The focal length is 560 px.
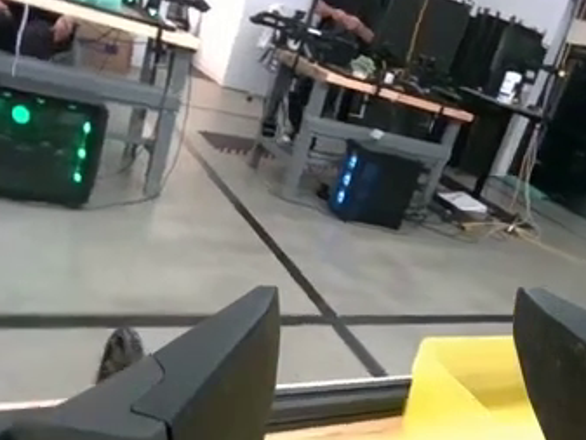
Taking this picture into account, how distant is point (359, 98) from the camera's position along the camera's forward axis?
3.714 meters

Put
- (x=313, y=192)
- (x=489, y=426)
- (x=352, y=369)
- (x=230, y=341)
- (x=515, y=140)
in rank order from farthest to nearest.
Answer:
(x=515, y=140) → (x=313, y=192) → (x=352, y=369) → (x=489, y=426) → (x=230, y=341)

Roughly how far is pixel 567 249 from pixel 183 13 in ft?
11.702

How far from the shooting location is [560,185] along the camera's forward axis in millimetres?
5214

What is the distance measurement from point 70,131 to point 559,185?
4.456 metres

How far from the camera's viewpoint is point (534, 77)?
423.3 cm

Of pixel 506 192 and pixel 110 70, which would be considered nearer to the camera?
pixel 110 70

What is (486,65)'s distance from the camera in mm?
4185

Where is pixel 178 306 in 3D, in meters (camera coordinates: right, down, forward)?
(-0.422, 0.325, 2.161)

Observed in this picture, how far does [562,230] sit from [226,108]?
127.12 inches

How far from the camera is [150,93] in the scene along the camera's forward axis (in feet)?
9.033

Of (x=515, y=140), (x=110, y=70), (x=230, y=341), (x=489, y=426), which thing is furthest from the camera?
(x=515, y=140)

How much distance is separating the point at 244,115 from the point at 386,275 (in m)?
2.171

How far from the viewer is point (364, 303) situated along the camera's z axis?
8.697 ft

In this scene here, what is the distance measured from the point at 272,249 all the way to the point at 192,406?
2.849 metres

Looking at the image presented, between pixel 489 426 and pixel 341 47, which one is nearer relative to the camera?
pixel 489 426

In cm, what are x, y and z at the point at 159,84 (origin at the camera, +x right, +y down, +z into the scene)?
(-66.3, -68.0, 289.8)

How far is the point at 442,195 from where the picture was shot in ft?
14.850

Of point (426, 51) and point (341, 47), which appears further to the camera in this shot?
point (426, 51)

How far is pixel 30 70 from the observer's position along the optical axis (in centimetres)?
241.4

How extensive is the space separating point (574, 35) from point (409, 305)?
151.92 inches

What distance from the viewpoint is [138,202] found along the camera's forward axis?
295.8cm

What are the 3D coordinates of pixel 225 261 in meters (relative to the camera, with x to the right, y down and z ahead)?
(-0.303, 0.191, 2.627)
